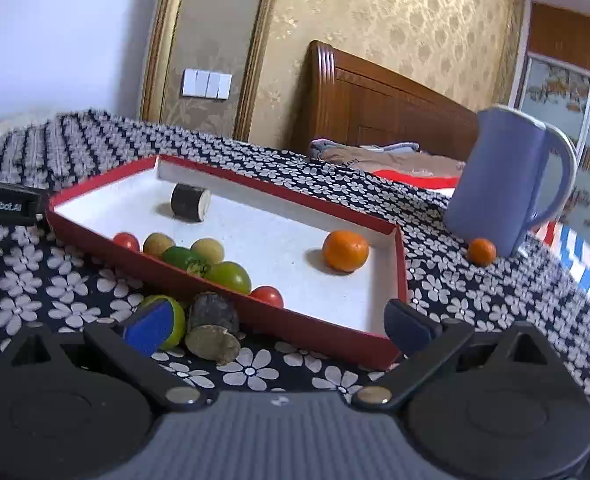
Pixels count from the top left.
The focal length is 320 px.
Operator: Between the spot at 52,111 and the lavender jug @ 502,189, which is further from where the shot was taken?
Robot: I think the spot at 52,111.
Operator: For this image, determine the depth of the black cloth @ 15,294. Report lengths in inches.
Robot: 6.8 in from the camera.
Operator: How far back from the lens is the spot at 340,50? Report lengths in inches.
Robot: 48.8 in.
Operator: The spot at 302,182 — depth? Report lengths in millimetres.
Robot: That's 541 mm.
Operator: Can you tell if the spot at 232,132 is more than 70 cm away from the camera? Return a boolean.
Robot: True
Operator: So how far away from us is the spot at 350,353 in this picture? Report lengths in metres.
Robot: It's roughly 0.214 m from the lens.
